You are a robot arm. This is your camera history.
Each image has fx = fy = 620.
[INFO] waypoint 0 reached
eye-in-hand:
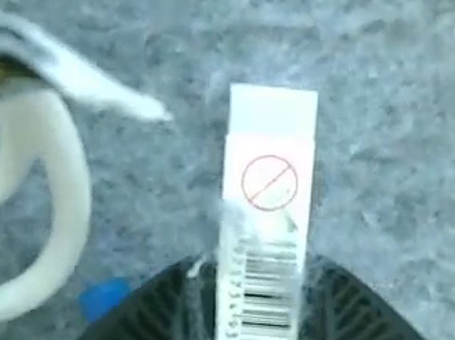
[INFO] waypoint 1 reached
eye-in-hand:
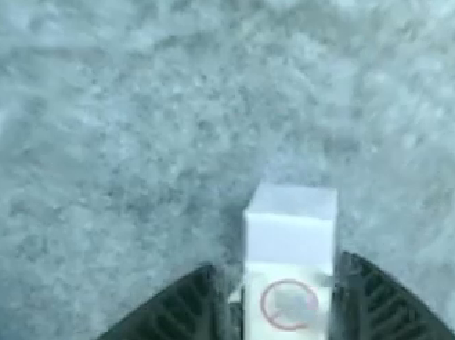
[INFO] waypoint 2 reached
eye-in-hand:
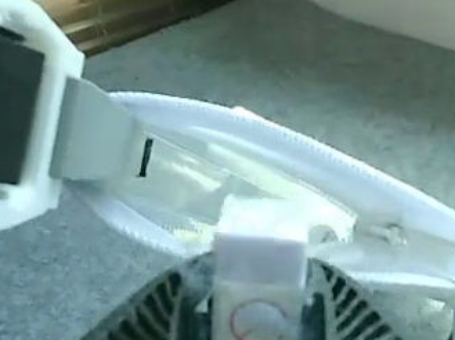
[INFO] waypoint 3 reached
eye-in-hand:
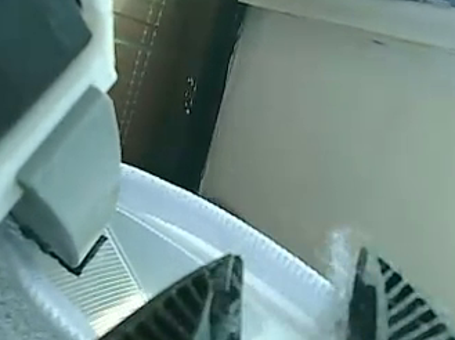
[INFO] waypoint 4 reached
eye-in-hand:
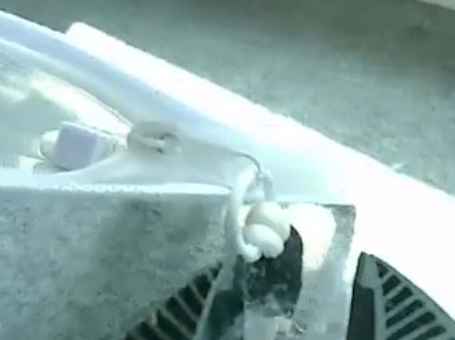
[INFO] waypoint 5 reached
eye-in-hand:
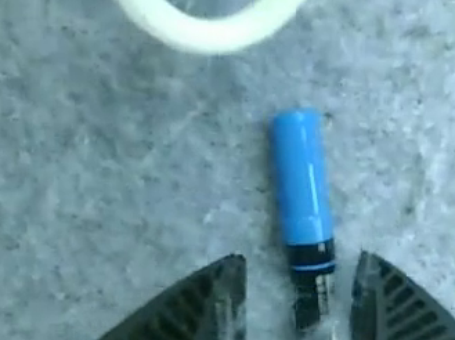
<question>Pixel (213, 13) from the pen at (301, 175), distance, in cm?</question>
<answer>3.6 cm</answer>
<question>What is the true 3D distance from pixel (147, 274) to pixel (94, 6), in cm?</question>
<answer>5.5 cm</answer>
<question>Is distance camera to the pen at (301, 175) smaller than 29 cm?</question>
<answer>Yep</answer>
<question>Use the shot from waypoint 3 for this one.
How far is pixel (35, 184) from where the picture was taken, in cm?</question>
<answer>12.4 cm</answer>
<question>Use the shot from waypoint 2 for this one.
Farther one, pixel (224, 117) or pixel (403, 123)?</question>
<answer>Pixel (403, 123)</answer>
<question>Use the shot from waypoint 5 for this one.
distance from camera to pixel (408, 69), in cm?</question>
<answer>11.9 cm</answer>
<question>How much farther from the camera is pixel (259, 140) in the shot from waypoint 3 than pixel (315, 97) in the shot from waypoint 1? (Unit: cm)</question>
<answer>57.7 cm</answer>
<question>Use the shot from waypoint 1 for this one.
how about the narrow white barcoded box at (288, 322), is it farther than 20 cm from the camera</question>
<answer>Nope</answer>
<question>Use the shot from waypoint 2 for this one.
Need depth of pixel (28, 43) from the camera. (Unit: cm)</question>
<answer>14.0 cm</answer>
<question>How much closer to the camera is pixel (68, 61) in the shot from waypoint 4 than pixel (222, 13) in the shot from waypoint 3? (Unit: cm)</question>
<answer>54.2 cm</answer>
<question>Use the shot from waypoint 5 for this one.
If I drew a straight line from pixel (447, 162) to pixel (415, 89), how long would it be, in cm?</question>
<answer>1.6 cm</answer>
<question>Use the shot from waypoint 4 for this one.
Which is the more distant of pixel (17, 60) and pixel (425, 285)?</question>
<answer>Pixel (425, 285)</answer>
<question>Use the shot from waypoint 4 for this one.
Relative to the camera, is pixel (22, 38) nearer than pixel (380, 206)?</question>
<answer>Yep</answer>
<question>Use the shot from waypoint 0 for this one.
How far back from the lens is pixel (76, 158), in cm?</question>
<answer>12.6 cm</answer>
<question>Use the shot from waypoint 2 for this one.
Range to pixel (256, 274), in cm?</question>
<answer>11.2 cm</answer>
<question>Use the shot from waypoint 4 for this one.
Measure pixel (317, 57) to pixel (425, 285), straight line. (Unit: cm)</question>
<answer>20.4 cm</answer>
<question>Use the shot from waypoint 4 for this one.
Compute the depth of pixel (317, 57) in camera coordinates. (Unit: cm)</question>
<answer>43.5 cm</answer>
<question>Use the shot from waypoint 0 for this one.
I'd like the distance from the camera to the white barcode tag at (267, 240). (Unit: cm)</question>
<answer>11.4 cm</answer>
